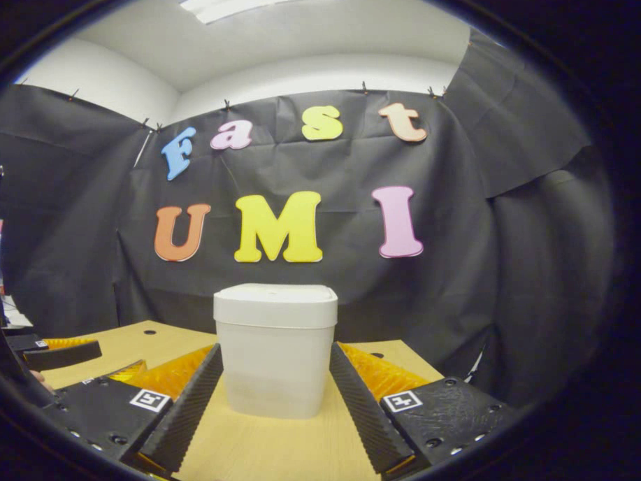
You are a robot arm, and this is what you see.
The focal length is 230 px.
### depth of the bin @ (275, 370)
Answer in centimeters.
~29.4 centimeters

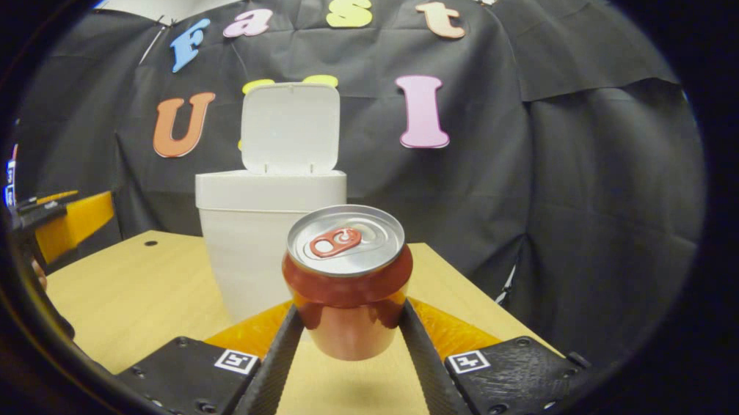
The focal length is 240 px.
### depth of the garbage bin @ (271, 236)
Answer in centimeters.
~25.7 centimeters

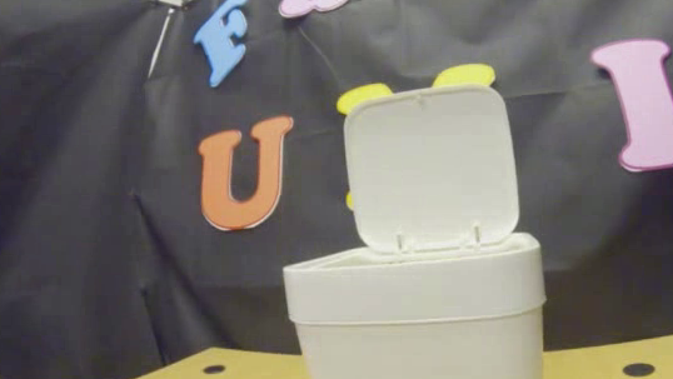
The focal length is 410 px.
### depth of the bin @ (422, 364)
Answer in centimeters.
~24.5 centimeters

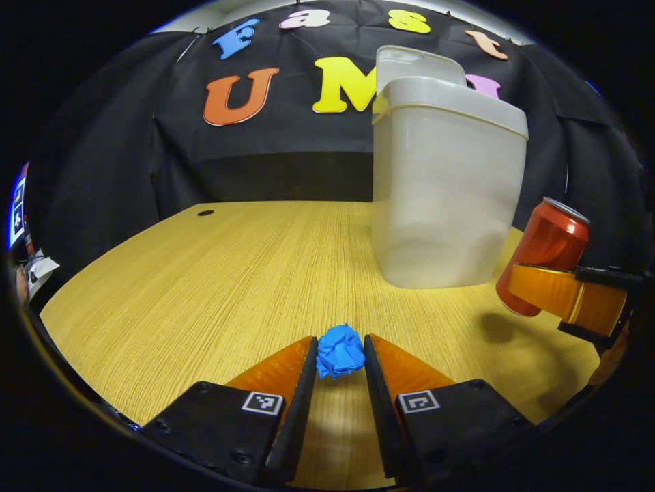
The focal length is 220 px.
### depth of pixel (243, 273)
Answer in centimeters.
~27.8 centimeters

